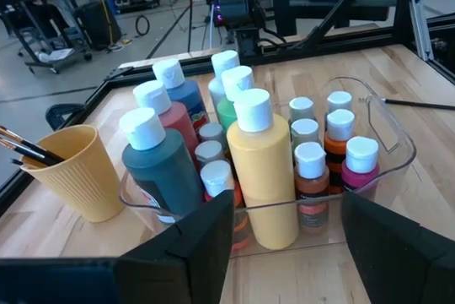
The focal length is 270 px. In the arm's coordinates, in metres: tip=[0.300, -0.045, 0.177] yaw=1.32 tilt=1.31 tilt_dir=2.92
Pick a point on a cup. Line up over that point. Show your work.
Cup: pixel (82, 178)
Where the gripper would land: below the picture
Offset right in the picture ≈ -0.224 m
Offset up in the picture ≈ 0.154 m
Picture right, in the arm's axes = (cos(yaw), sin(yaw)) = (cos(1.32), sin(1.32)) = (0.248, 0.969)
Picture up, in the arm's axes = (-sin(yaw), cos(yaw)) = (-0.969, 0.248)
Move = offset right × picture right + offset up × picture up = -0.224 × (0.248, 0.969) + 0.154 × (-0.969, 0.248) = (-0.205, -0.179) m
New position = tip + move = (0.300, -0.045) + (-0.205, -0.179) = (0.095, -0.224) m
Distance to move = √((-0.205)² + (-0.179)²) = 0.272 m
Lined up before moving (within 0.02 m)? 0.272 ≥ 0.02, so no
